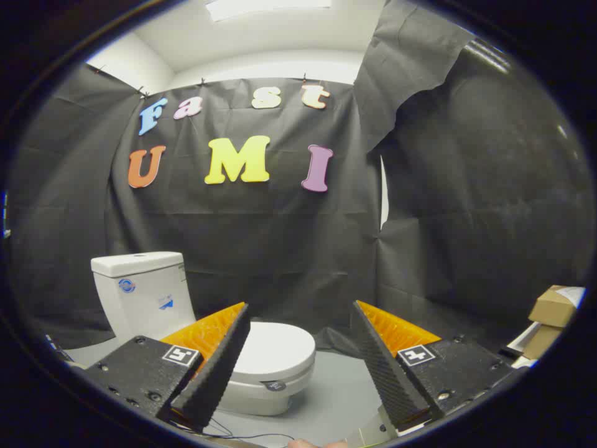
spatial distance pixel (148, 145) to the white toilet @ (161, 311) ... 122.6 cm
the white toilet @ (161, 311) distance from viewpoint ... 47.3 cm
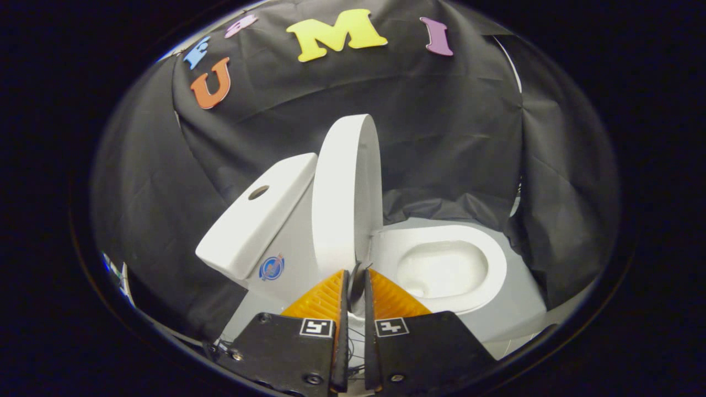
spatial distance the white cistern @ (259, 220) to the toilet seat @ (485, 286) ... 51.9 cm
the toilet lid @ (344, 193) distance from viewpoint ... 13.1 cm
